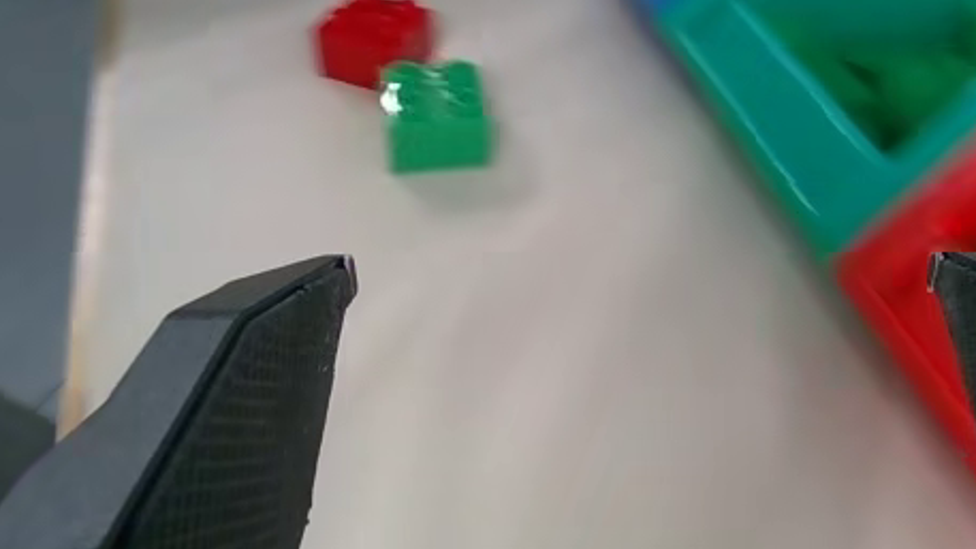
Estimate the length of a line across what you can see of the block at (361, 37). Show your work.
True size: about 3.7 cm
Endpoints: (319, 28), (429, 52)
Size in the image = sqrt((429 - 319)^2 + (52 - 28)^2) = 113 px
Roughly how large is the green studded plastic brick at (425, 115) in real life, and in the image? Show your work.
True size: about 3.0 cm
Endpoints: (386, 119), (486, 110)
Size in the image = sqrt((486 - 386)^2 + (119 - 110)^2) = 100 px
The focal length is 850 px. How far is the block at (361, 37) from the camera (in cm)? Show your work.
Distance from the camera = focal length * true size / size in the image = 850 * 3.7 / 113 = 27.8 cm
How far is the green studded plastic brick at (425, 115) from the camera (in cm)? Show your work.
Distance from the camera = focal length * true size / size in the image = 850 * 3.0 / 100 = 25.5 cm
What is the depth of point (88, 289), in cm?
20.9
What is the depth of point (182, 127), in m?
0.26
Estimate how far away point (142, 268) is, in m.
0.22
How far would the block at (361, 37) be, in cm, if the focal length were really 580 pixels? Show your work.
Distance from the camera = focal length * true size / size in the image = 580 * 3.7 / 113 = 19.0 cm
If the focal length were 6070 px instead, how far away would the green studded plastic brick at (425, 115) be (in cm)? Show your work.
Distance from the camera = focal length * true size / size in the image = 6070 * 3.0 / 100 = 182.1 cm
